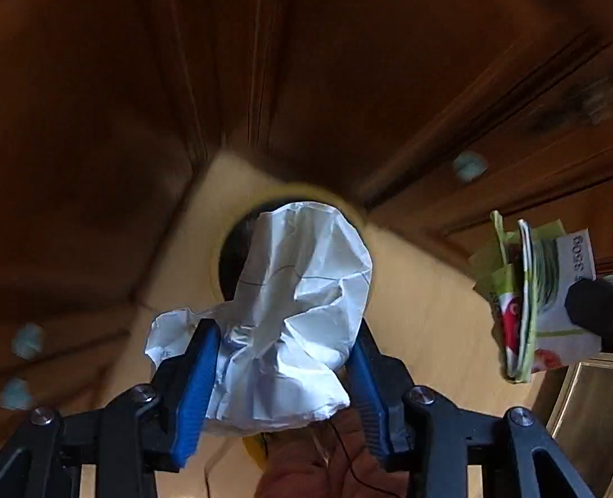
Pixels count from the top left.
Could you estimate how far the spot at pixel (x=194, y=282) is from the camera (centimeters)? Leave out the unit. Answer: 66.6
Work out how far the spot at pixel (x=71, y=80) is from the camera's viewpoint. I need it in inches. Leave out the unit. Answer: 6.8
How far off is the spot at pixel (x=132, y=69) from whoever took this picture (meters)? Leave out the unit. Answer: 0.238
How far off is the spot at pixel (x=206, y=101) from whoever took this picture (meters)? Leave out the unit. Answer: 0.451
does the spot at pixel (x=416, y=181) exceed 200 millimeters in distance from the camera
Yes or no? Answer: yes
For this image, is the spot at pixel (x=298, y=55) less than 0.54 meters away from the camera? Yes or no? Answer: yes
